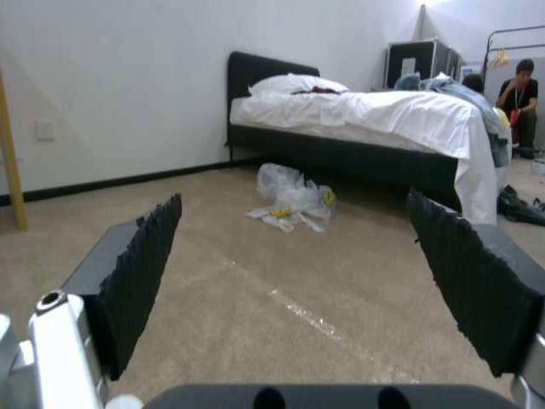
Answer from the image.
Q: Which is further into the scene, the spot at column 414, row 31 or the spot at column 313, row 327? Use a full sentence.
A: In this photo, of the spot at column 414, row 31 and the spot at column 313, row 327, the more distant one is the spot at column 414, row 31.
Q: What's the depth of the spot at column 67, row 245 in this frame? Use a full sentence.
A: The range from the camera to the spot at column 67, row 245 is 1.24 m.
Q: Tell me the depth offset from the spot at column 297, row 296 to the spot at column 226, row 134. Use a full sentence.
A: Along the optical axis, the spot at column 226, row 134 is offset behind the spot at column 297, row 296 by 1.73 m.
